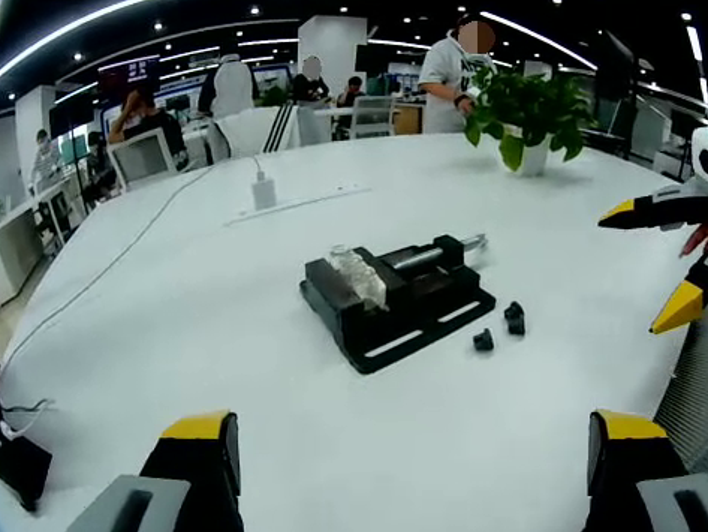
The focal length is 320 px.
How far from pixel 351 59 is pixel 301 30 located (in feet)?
3.511

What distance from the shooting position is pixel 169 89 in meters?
4.454

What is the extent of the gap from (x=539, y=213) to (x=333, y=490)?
53.5 cm

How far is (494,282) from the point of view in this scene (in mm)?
320

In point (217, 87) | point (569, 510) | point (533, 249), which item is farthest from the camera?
point (217, 87)

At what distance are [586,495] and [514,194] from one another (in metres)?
0.587

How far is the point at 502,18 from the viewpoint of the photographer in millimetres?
3639

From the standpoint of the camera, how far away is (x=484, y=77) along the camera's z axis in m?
0.671

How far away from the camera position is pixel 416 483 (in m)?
0.151

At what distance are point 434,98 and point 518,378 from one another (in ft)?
5.381

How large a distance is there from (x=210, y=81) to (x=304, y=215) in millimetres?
2493

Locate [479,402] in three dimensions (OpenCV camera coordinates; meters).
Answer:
(0.086, 0.096, 0.195)

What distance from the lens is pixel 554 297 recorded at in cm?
28.7

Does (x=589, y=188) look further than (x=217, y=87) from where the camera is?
No

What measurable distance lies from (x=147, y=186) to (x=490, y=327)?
1.127 meters

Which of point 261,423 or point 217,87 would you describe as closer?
point 261,423

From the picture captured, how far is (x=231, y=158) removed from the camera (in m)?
1.066

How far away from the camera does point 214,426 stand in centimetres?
8.6

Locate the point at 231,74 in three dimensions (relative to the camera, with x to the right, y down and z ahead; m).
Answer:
(-1.013, -1.473, 2.016)

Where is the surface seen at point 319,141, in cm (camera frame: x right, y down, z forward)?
(-15.4, -51.0, 123.8)

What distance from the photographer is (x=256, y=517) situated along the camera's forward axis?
0.445ft

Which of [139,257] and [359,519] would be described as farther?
[139,257]

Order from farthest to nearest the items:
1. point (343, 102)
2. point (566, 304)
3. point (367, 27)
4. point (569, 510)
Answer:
point (367, 27) → point (343, 102) → point (566, 304) → point (569, 510)
